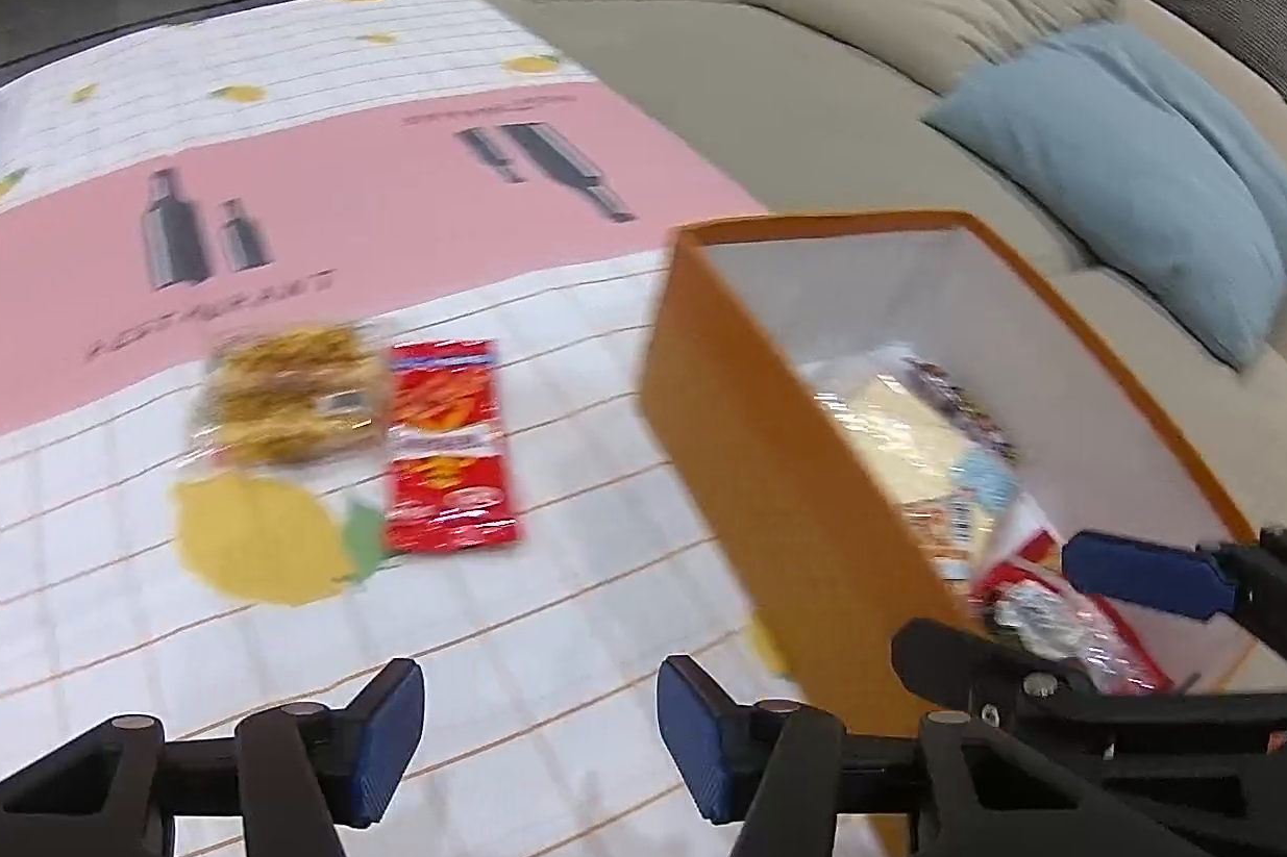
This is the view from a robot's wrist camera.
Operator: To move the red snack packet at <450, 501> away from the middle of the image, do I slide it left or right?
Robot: left
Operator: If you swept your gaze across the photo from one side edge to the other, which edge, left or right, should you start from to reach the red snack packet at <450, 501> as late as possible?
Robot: right
